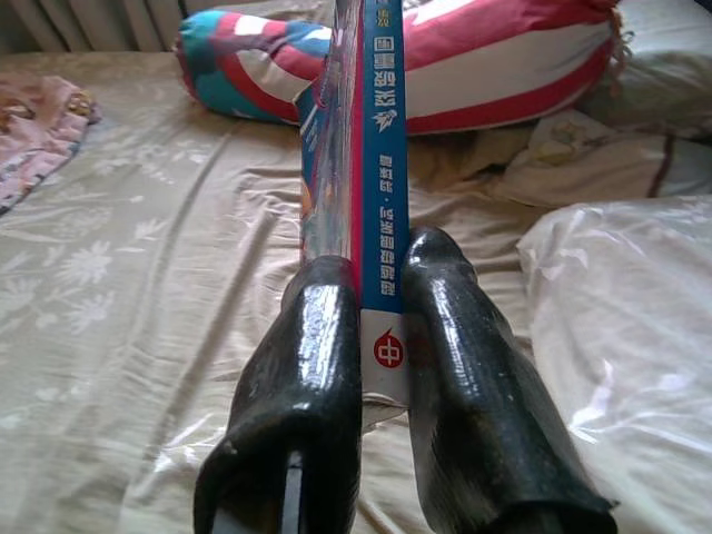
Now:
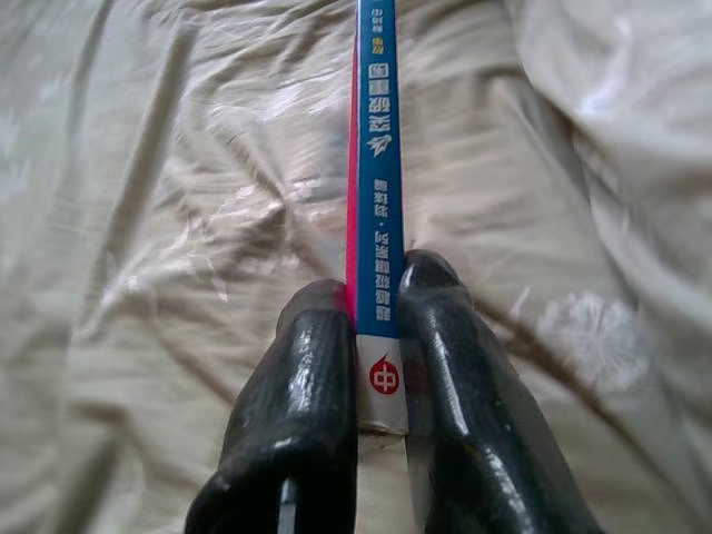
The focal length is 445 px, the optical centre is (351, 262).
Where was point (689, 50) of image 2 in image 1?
[649, 415]
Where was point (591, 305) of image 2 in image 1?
out of view
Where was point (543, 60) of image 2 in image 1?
[549, 357]
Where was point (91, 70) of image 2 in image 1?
[182, 225]
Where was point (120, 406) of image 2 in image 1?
out of view
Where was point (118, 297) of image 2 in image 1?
[173, 464]
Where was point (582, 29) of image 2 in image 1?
[580, 351]
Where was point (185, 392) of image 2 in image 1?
out of view
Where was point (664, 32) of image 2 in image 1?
[635, 390]
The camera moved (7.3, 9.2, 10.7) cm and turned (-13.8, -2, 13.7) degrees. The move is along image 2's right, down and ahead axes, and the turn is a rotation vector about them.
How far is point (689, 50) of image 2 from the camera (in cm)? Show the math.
Same point in image 1: (649, 415)
Lens distortion: small
With the camera's turn undone = (649, 415) rotated by (13.8, 2, -13.7) degrees = (677, 231)
Parallax in y = 231 - 50 = 181 px
Pixels from centre = 231 - 262 = -31 px
Depth = (focal length · move down - pixels from centre · move ahead) / parallax = (445 · 9.2 - (-31) · 10.7) / 181 = (4094 - (-331.7)) / 181 = 4425.7 / 181 = 24.5 cm
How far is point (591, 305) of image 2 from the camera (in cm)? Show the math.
Same point in image 1: out of view, so can't triangulate
Estimated depth ≈ 25.6 cm
